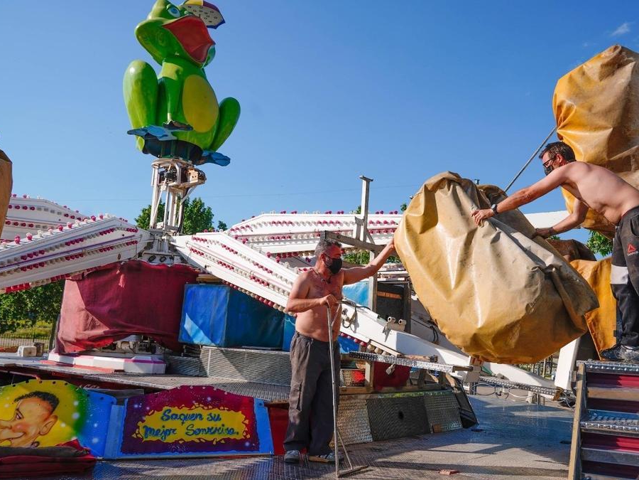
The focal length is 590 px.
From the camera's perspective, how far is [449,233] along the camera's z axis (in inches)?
154

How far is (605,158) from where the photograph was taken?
206 inches

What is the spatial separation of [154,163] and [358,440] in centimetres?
902

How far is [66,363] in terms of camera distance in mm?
10602

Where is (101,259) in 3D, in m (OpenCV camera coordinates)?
(-3.98, 0.37, 11.11)

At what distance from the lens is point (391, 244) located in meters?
4.76

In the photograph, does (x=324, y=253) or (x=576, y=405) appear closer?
(x=576, y=405)

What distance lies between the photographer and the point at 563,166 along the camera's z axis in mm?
3965

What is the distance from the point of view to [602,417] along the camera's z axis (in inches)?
122

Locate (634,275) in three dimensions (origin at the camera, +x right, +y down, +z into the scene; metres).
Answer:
(2.03, 0.23, 3.66)

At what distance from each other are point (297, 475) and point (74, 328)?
7.81 meters

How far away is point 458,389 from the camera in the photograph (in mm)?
8356

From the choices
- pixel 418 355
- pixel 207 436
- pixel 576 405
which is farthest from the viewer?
pixel 418 355

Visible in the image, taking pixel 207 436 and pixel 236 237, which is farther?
pixel 236 237

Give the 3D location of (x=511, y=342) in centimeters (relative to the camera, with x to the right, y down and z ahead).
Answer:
(115, 61, 345)

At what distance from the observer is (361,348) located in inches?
300

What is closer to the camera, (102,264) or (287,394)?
(287,394)

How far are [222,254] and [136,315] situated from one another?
1.86 metres

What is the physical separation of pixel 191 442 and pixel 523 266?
125 inches

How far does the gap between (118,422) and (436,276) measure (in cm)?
293

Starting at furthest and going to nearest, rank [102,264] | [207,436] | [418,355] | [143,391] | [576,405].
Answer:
[102,264] → [143,391] → [418,355] → [207,436] → [576,405]

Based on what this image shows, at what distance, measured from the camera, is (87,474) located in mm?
4230

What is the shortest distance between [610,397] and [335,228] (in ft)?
22.6
